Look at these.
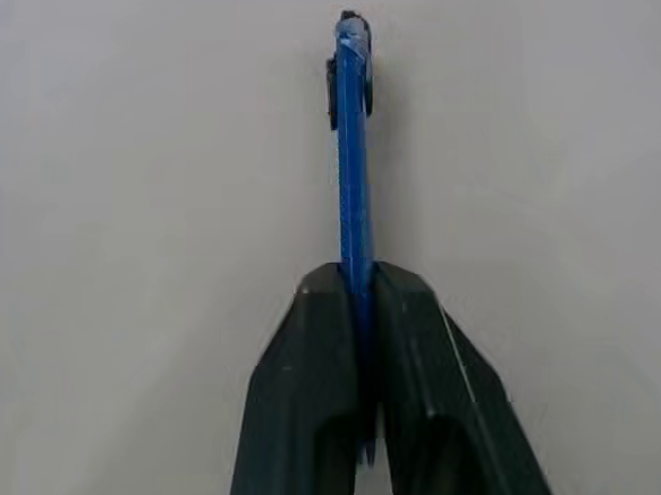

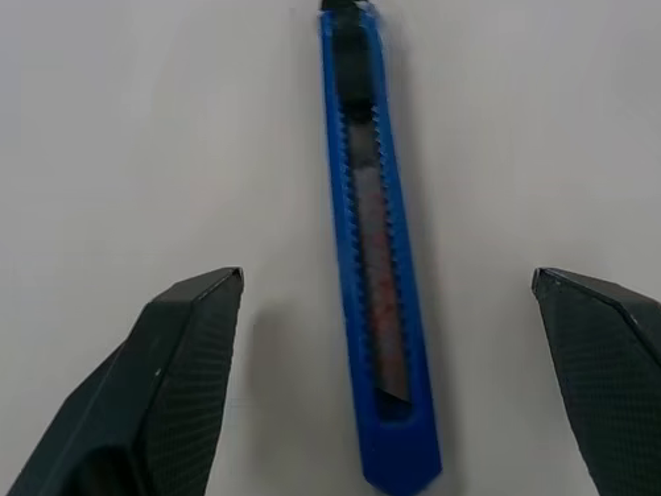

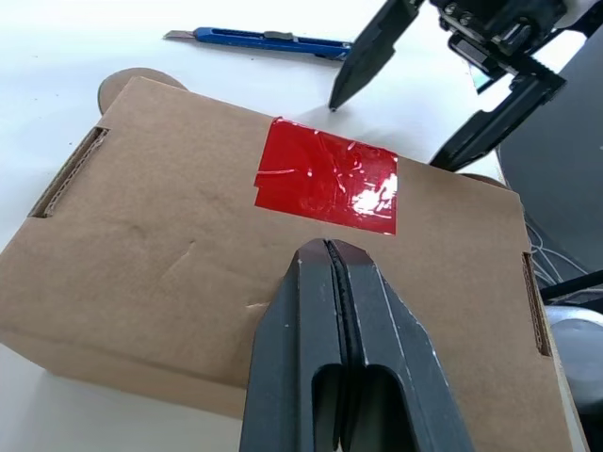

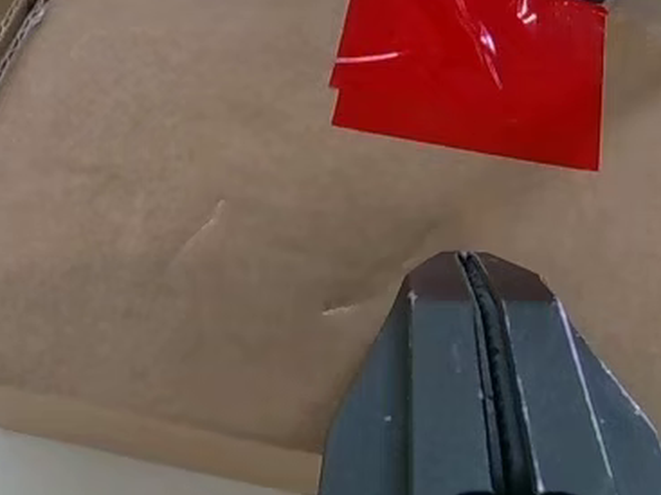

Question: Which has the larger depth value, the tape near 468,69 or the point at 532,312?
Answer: The tape near 468,69.

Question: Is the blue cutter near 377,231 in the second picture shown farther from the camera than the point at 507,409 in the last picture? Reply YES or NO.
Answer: YES.

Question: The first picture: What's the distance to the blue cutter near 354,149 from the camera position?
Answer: ~94 mm.

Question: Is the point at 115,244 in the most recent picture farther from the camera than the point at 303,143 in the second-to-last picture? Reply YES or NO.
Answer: NO.

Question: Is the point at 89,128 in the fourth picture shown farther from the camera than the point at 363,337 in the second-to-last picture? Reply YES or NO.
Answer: YES.

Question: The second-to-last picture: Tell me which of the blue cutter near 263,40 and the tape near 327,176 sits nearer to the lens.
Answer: The tape.

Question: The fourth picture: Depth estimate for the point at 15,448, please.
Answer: ~141 mm.

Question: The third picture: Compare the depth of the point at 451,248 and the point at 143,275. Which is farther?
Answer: The point at 451,248.

